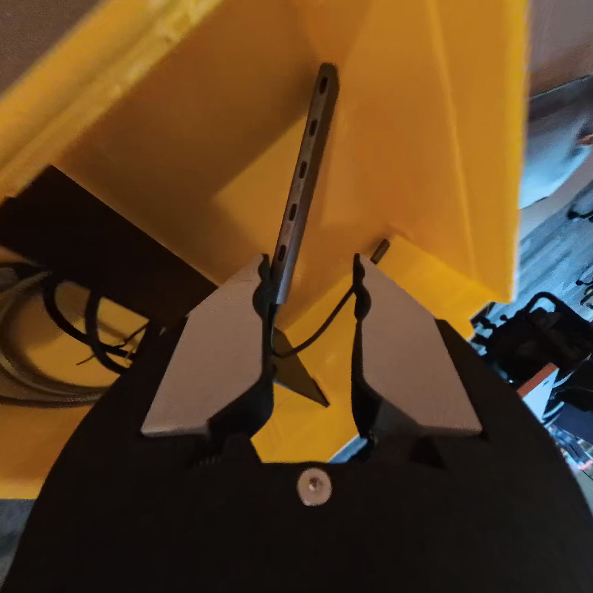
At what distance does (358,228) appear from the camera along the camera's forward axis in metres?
0.229

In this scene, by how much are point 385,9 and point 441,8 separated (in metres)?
0.023

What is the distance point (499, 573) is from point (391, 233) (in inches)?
9.04

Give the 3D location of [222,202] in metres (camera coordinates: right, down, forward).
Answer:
(-0.043, -0.057, 0.174)

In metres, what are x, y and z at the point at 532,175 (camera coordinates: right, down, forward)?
(0.230, -0.119, 0.266)

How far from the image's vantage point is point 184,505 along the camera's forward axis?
5.0 centimetres

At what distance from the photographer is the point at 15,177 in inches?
2.96

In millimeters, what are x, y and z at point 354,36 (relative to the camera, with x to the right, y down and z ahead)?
(25, -112, 120)

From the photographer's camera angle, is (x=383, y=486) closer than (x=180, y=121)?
Yes

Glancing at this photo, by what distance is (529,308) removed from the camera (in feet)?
5.118

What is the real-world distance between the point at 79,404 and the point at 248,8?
0.248 metres

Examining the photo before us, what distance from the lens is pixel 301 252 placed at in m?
0.219

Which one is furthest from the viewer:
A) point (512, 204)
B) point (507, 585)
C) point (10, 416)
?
point (10, 416)

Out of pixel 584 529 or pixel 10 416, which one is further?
pixel 10 416

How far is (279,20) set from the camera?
0.437 feet

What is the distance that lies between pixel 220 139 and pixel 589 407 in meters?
1.967

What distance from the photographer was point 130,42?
5.6 cm

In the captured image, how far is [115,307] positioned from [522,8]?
22.1 cm

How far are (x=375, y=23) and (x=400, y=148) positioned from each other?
59 millimetres

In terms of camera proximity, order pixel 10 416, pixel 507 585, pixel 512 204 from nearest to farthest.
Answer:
pixel 507 585 < pixel 512 204 < pixel 10 416

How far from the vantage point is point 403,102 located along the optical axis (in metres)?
0.127

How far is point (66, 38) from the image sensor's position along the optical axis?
0.115 m

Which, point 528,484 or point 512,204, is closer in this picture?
point 528,484
